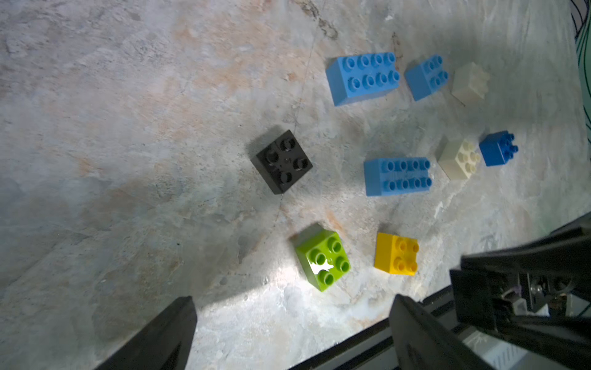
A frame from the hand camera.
- Is the lime green brick seen at (323, 261) less than 3 cm from where the fingers end?
= No
